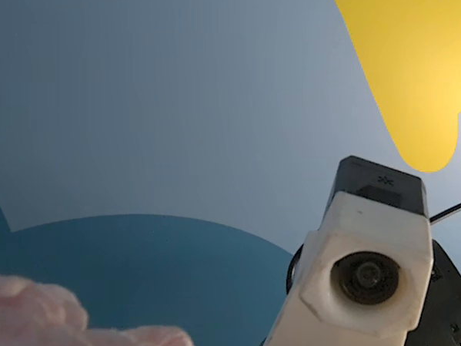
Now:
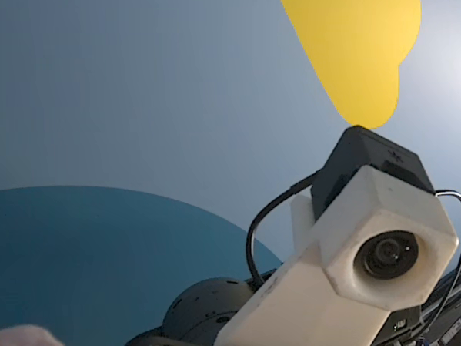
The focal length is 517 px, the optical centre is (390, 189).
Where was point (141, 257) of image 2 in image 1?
[212, 287]
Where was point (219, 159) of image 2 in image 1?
[290, 196]
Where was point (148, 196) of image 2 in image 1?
[223, 228]
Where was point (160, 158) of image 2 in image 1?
[238, 193]
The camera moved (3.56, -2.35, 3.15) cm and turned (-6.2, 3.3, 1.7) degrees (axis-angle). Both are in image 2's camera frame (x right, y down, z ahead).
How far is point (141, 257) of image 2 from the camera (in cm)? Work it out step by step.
In image 1: (212, 287)
Lens distortion: small, but non-square pixels can throw off triangulation
Estimated depth ≈ 60.4 cm
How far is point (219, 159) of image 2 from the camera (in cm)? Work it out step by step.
In image 1: (290, 196)
Lens distortion: small
Without the rotation = (290, 196) rotated by (6.2, -3.3, -1.7) degrees = (258, 143)
Disparity in x = 258 - 219 = 39 px
Pixels from centre = 258 - 390 = -132 px
Depth = (focal length * move right - pixels from centre * move ahead) / disparity = (517 * 3.56 - (-132) * 3.15) / 39 = (1840.52 - (-415.8)) / 39 = 2256.32 / 39 = 57.9 cm
